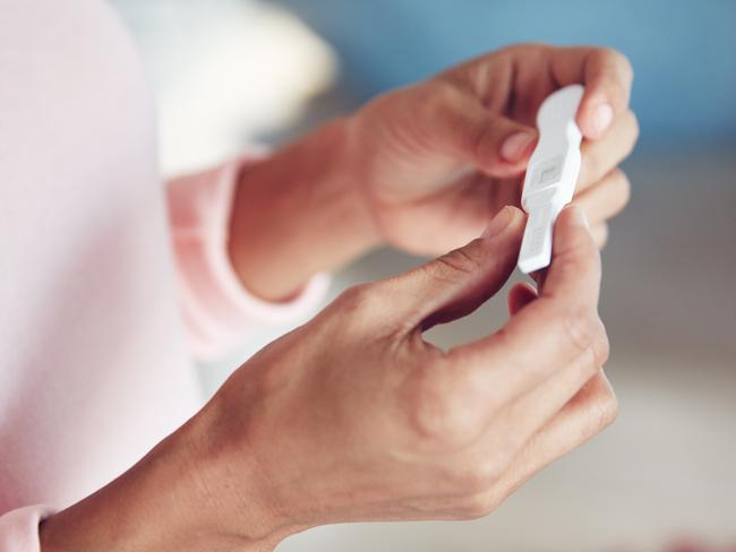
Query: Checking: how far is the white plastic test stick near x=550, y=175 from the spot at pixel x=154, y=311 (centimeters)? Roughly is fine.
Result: 23cm.
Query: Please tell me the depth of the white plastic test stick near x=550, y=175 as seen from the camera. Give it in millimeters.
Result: 570mm.
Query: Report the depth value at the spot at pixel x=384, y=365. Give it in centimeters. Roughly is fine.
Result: 47cm.
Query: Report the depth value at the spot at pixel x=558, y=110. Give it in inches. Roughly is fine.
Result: 25in.
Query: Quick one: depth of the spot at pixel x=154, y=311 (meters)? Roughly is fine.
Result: 0.66m.
